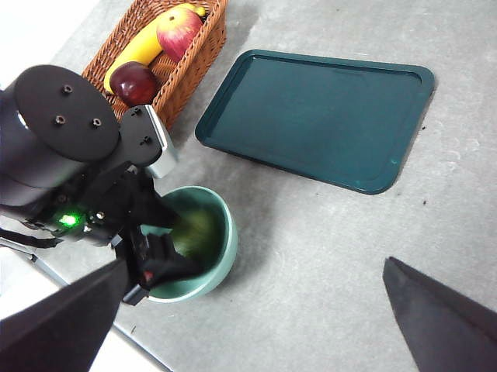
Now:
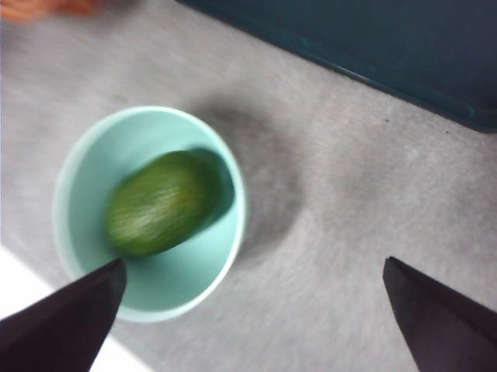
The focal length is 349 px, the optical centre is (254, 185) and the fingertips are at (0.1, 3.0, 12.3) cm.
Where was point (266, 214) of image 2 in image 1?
[250, 254]
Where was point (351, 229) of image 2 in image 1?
[301, 257]
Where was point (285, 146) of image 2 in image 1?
[261, 213]
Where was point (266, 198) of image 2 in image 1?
[250, 244]
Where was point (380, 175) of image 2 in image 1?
[315, 223]
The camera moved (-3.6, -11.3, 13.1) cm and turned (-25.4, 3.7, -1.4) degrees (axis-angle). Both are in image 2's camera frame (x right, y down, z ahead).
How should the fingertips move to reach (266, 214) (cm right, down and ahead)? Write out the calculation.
In image 1: (250, 254)
Lens distortion: small
Without the rotation = (250, 254) rotated by (25.4, -3.7, 1.4) degrees = (227, 96)
Parallax in y = 96 - 214 = -118 px
Pixels from centre = 96 - 185 = -89 px
Depth = (focal length × move down - pixels from centre × move ahead) / parallax = (349 × (-11.3) - (-89) × 13.1) / (-118) = (-3943.7 - (-1165.9)) / (-118) = -2777.8 / (-118) = 23.5 cm
Right of the camera = (x - centre x) × depth / focal length = (266 - 254) × 23.5 / 349 = 0.8 cm
Down from the camera = (y - centre y) × depth / focal length = (214 - 185) × 23.5 / 349 = 2.0 cm
Offset = (right, down, depth) - fingertips = (0.8, 2.0, 23.5) - (0.1, 3.0, 12.3) = (0.7, -1.0, 11.2) cm
Is that point where the fingertips would close? no
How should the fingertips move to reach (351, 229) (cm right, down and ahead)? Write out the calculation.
In image 1: (301, 257)
Lens distortion: small
Without the rotation = (301, 257) rotated by (25.4, -3.7, 1.4) degrees = (278, 101)
Parallax in y = 101 - 229 = -128 px
Pixels from centre = 101 - 185 = -84 px
Depth = (focal length × move down - pixels from centre × move ahead) / parallax = (349 × (-11.3) - (-84) × 13.1) / (-128) = (-3943.7 - (-1100.4)) / (-128) = -2843.3 / (-128) = 22.2 cm
Right of the camera = (x - centre x) × depth / focal length = (351 - 254) × 22.2 / 349 = 6.2 cm
Down from the camera = (y - centre y) × depth / focal length = (229 - 185) × 22.2 / 349 = 2.8 cm
Offset = (right, down, depth) - fingertips = (6.2, 2.8, 22.2) - (0.1, 3.0, 12.3) = (6.1, -0.2, 9.9) cm
Is that point where the fingertips would close? no
